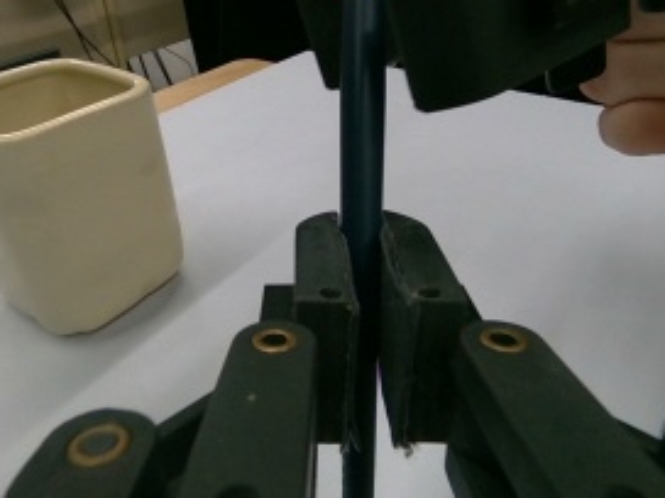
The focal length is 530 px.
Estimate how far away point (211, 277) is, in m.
0.29
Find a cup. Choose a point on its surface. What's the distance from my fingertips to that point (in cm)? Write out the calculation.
Where the fingertips would meet: pixel (349, 262), depth ≈ 11.4 cm
Cup: pixel (42, 137), depth ≈ 19.8 cm
Forward = object depth − fingertip depth = 19.8 − 11.4 = 8.4 cm
Right of the fingertips ≈ -10.8 cm
Down from the fingertips ≈ -4.1 cm
Total distance = √(forward² + right² + down²) = √(8.4² + (-10.8)² + (-4.1)²) = 14.3 cm
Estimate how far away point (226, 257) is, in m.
0.30
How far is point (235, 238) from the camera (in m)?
0.32
